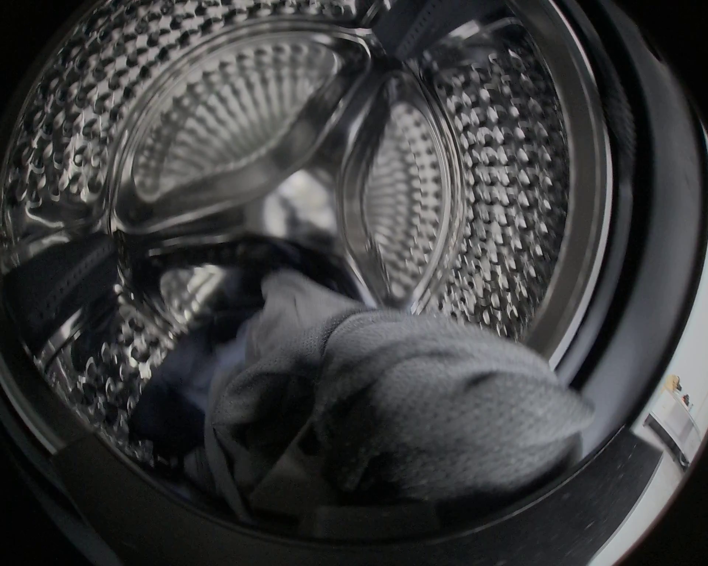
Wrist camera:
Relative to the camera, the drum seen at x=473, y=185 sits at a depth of 24.0 cm.
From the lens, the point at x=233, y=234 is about 18.5 cm away.
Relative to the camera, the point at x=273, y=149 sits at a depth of 15.7 cm.
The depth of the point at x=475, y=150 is 20.5 cm.
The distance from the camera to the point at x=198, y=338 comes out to 16.4 cm.
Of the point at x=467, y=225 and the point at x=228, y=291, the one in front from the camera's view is the point at x=228, y=291.
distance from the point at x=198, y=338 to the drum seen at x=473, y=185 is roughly 40.9 cm
